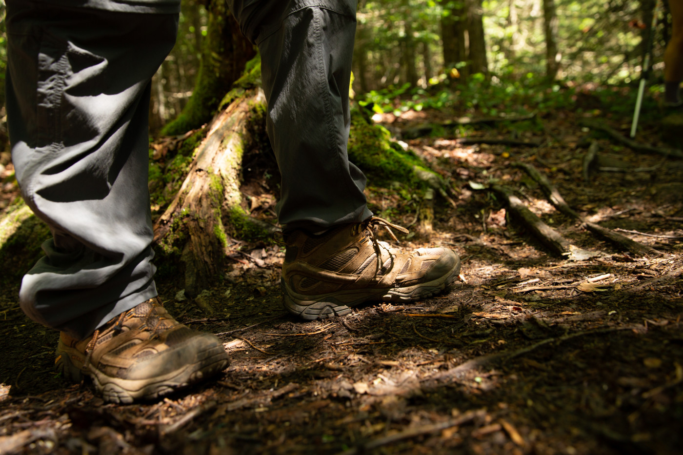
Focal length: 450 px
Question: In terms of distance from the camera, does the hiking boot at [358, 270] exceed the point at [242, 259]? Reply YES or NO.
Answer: NO

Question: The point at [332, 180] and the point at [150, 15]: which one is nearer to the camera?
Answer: The point at [150, 15]

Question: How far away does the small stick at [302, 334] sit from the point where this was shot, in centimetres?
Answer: 70.9 cm

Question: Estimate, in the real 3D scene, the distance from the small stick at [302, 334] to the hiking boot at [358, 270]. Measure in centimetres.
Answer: 14.3 cm

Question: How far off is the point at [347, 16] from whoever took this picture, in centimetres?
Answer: 68.8 cm

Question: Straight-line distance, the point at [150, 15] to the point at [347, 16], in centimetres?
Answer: 28.0 cm

